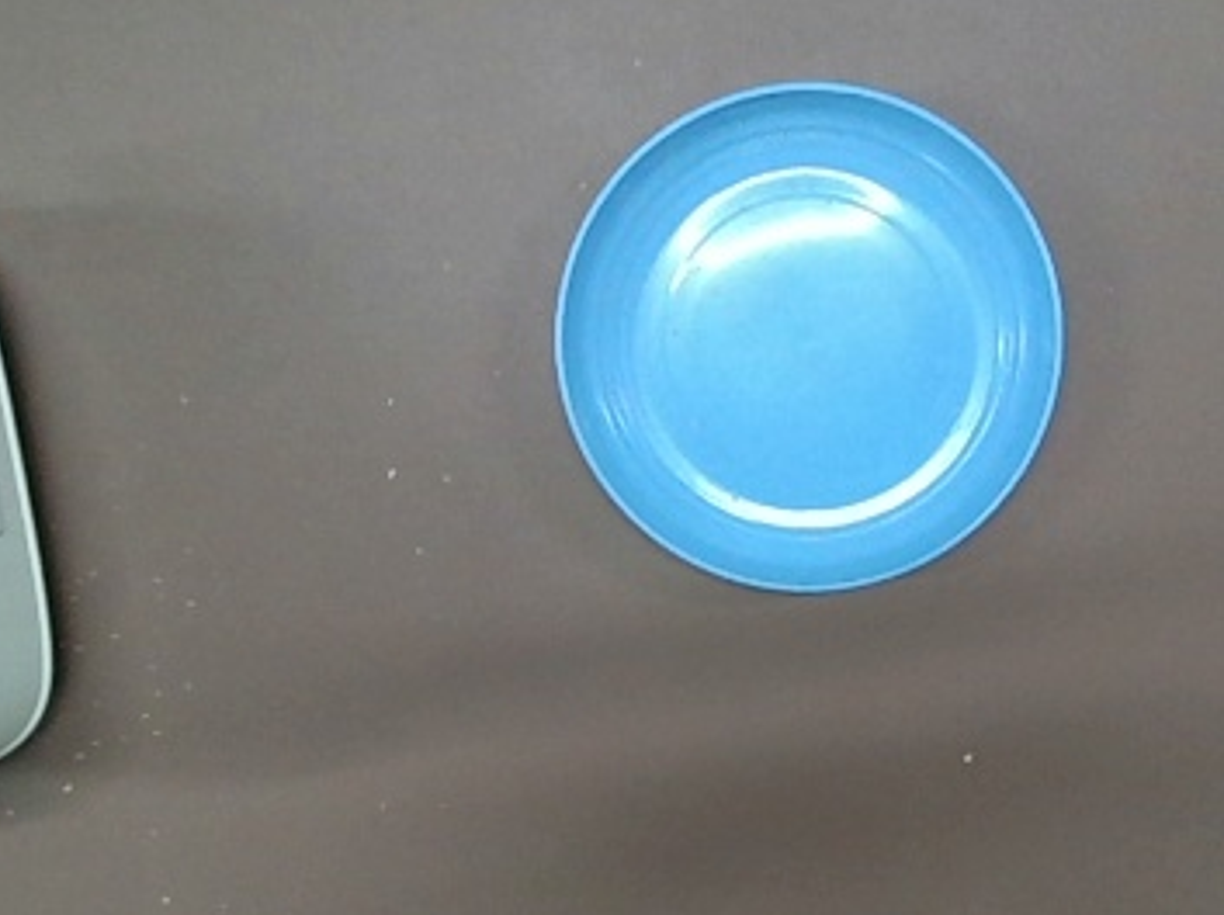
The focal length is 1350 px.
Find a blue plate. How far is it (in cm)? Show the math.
Location: (809, 306)
Opposite edges: (807, 84), (807, 590)
Size in pixels = 590 - 84 = 506 px
Real size: about 19.9 cm
Depth = focal length * real size / size in pixels = 1350 * 19.9 / 506 = 53.1 cm
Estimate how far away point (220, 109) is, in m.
0.54
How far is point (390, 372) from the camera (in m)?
0.55
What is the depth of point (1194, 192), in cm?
54.2
